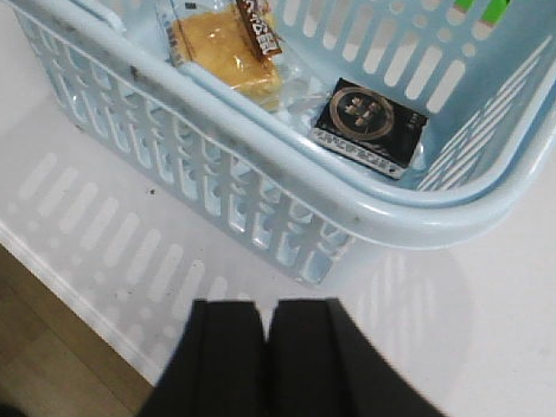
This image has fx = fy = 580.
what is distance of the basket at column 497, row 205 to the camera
23 centimeters
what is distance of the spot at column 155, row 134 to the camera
33 centimeters
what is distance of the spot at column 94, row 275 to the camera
38 centimeters
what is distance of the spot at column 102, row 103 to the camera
34 centimeters
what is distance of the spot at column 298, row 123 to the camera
45 centimeters
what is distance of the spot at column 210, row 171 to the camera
32 centimeters
